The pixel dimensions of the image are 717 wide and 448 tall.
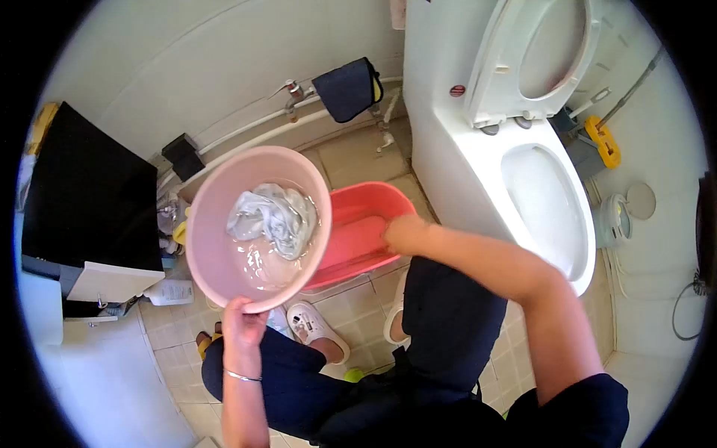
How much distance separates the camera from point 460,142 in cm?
42.3

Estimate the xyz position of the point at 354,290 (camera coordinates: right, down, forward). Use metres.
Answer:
(-0.036, 0.201, 0.739)

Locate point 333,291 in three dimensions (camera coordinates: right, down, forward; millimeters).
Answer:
(-105, 202, 724)

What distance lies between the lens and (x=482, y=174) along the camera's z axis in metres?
0.407

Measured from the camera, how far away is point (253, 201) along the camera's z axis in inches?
18.24

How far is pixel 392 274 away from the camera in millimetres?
756

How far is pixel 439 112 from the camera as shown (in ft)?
1.422

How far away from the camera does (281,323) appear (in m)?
0.667

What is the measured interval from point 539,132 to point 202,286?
0.853 meters

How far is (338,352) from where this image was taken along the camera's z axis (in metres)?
0.615

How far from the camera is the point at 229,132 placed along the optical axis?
52.2cm

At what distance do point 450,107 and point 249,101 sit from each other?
0.506 meters

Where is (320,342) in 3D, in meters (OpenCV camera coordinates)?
(-0.130, 0.327, 0.599)

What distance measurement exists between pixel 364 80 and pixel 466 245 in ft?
1.318

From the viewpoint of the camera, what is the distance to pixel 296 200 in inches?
18.47
